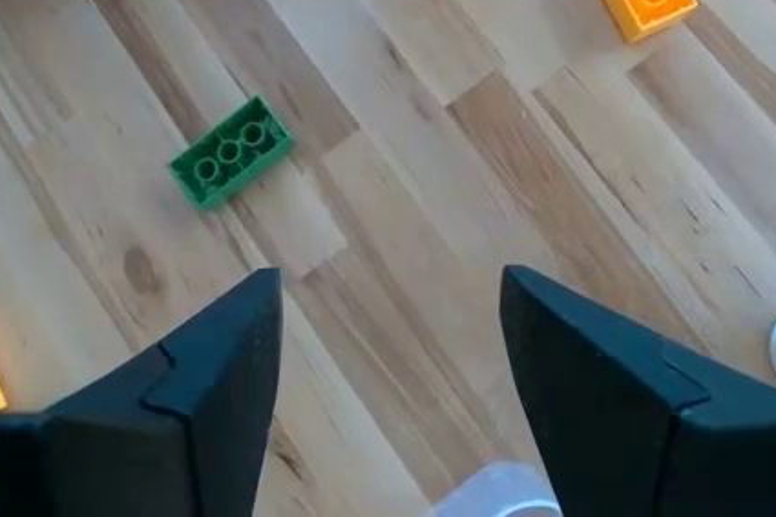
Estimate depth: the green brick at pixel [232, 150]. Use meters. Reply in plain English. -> Along the camera's viewing axis, the green brick at pixel [232, 150] is 0.331 m out.
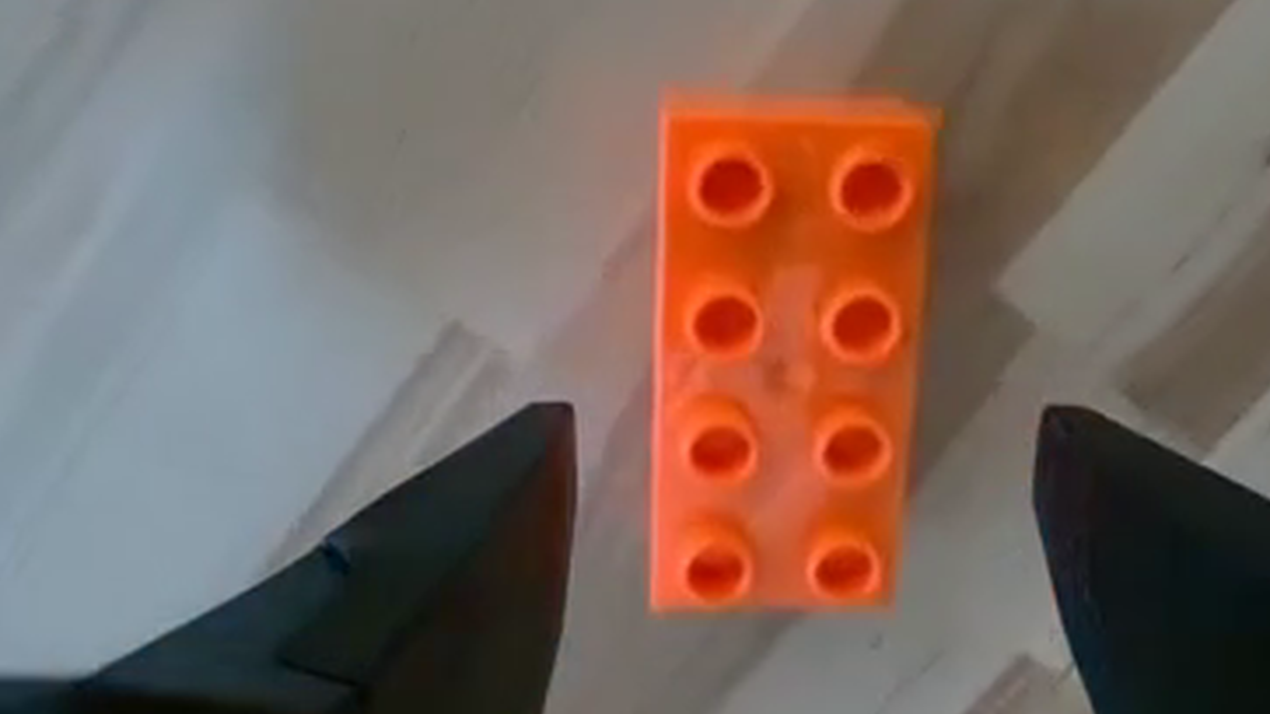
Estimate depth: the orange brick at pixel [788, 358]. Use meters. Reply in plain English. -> Along the camera's viewing axis, the orange brick at pixel [788, 358] is 0.135 m out.
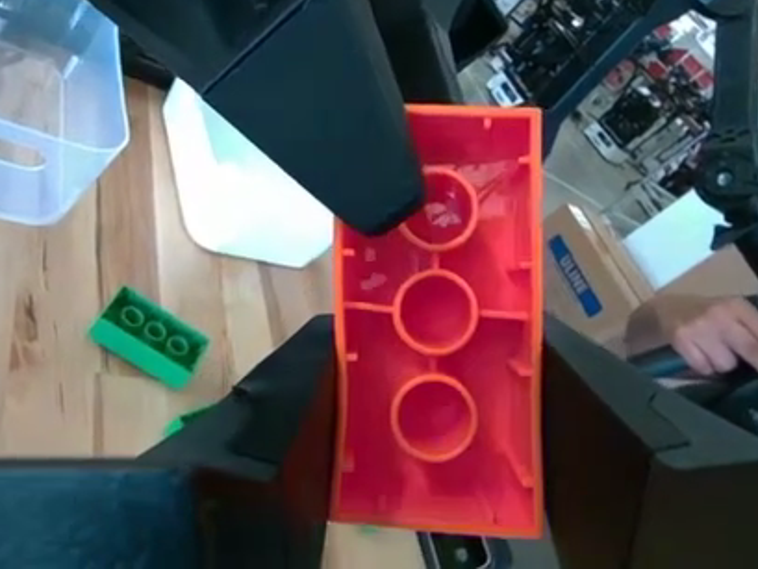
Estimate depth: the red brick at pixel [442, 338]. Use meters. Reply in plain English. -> Along the camera's viewing axis, the red brick at pixel [442, 338] is 0.097 m out.
